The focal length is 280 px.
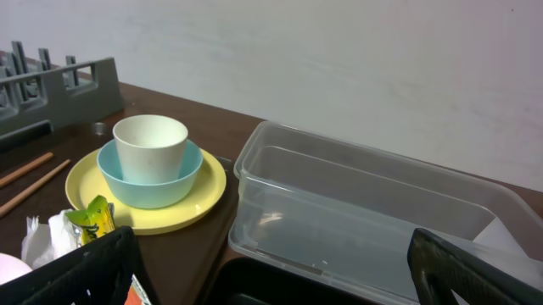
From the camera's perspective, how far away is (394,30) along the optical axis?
50.1cm

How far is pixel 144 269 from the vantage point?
0.842ft

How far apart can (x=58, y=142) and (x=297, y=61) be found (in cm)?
43.2

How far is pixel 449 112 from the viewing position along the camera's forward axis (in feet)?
1.787

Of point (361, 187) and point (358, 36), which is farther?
point (358, 36)

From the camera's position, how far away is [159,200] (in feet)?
1.021

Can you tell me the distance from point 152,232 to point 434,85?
1.797 ft

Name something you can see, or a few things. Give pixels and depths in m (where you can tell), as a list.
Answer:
- white cup (150, 145)
- clear tub (365, 211)
- wrapper (94, 218): 0.255 m
- light blue bowl (152, 183): 0.307 m

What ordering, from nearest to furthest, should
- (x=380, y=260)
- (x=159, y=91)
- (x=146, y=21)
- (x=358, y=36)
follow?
1. (x=380, y=260)
2. (x=358, y=36)
3. (x=146, y=21)
4. (x=159, y=91)

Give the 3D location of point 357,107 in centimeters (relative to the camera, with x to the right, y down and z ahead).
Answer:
(18.5, -9.3, 57.6)

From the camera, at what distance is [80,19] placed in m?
0.607

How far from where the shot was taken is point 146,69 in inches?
24.75

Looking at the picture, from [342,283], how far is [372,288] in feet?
0.108

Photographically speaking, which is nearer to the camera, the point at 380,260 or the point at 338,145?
the point at 380,260

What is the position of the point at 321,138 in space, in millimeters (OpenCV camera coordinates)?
(67, -16, 351)

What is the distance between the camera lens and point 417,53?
0.510 meters

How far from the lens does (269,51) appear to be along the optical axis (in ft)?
1.839

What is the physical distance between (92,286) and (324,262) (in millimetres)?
252
